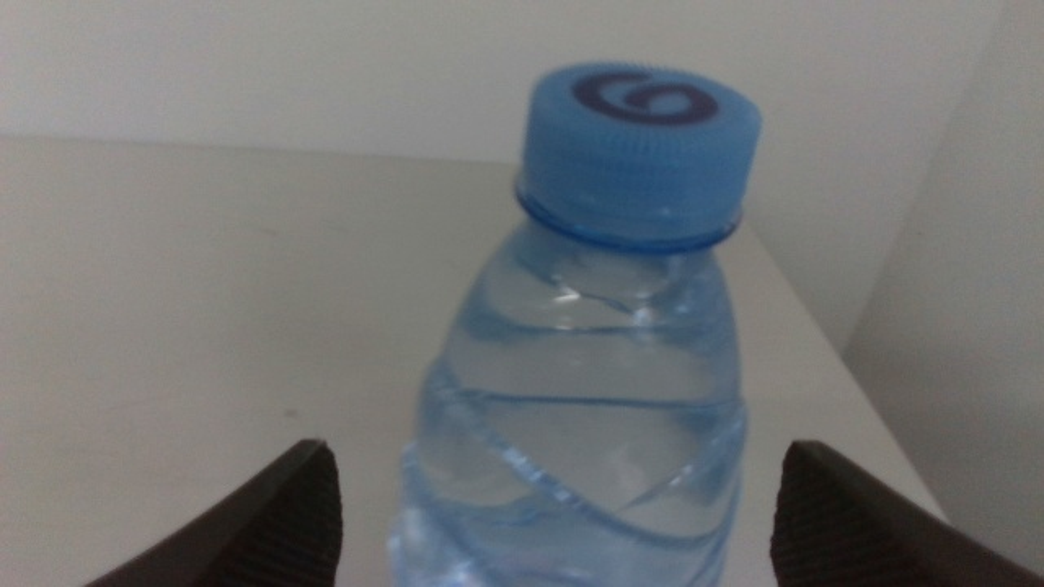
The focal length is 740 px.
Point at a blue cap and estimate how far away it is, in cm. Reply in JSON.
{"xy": [643, 150], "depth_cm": 45.1}
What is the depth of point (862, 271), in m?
0.52
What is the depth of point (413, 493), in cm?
24.0
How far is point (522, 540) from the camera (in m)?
0.23
